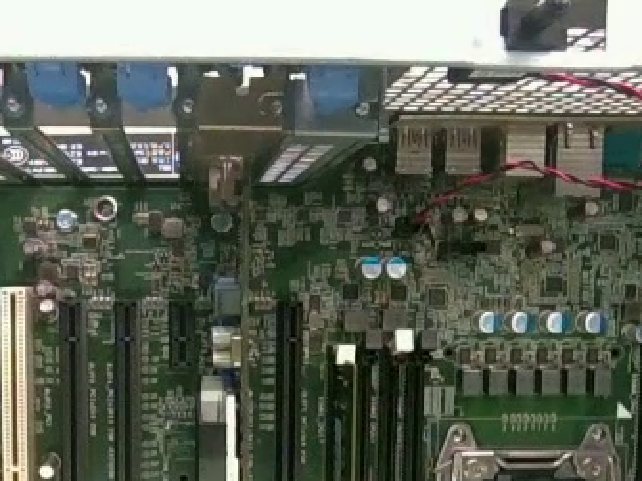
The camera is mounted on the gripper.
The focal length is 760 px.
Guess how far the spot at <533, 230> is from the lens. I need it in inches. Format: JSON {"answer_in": 12.0}
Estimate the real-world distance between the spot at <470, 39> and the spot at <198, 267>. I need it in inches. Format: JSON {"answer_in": 6.4}
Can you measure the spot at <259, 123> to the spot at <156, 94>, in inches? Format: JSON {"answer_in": 1.0}
